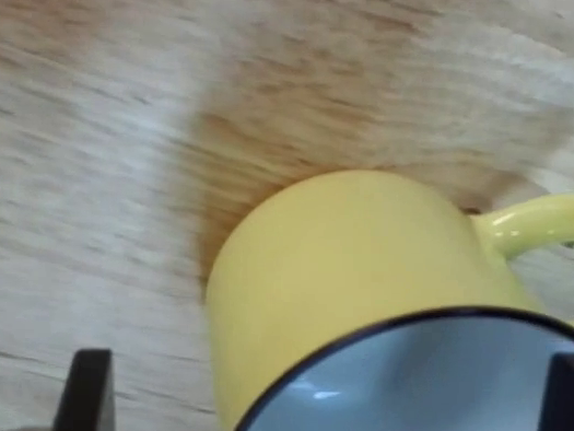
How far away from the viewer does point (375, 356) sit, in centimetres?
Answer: approximately 24.4 cm
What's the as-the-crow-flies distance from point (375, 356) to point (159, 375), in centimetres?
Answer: approximately 7.1 cm
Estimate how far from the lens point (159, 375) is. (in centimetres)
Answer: approximately 25.9 cm
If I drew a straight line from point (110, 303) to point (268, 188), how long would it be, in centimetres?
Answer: approximately 6.0 cm
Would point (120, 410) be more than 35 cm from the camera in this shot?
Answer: nope
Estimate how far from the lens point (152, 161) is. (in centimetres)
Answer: approximately 22.6 cm
